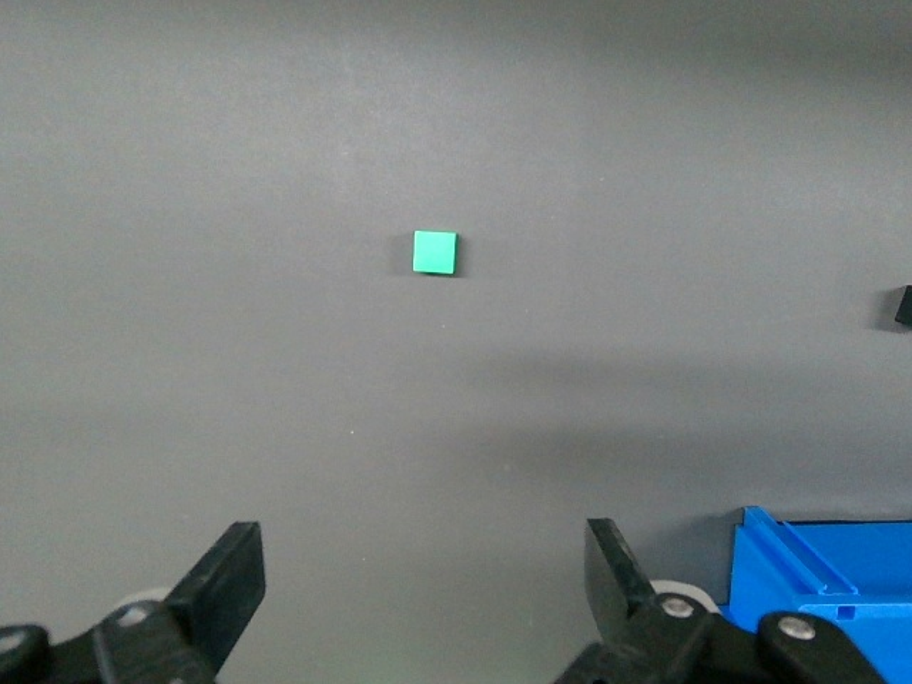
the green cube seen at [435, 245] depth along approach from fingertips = 13.0 inches.
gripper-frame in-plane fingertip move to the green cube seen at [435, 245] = 0.5 inches to the left, 4.8 inches up.
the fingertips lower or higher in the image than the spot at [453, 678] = Higher.
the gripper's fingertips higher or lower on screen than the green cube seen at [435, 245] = Lower.
